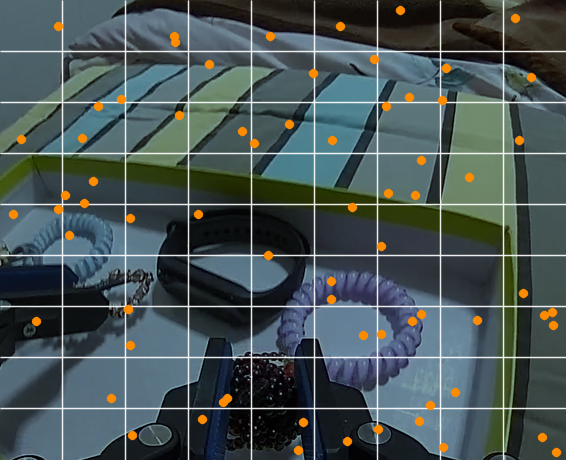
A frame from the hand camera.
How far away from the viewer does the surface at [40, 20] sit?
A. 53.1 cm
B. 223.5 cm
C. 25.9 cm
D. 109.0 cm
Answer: D. 109.0 cm
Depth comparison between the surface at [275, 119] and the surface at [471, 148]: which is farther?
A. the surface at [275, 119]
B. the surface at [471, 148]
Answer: A. the surface at [275, 119]
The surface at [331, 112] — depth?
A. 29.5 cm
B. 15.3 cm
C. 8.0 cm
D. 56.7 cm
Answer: A. 29.5 cm
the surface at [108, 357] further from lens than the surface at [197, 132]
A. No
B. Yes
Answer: A. No
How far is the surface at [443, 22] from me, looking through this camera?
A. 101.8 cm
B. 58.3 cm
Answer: B. 58.3 cm
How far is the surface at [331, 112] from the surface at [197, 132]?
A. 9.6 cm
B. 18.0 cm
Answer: A. 9.6 cm
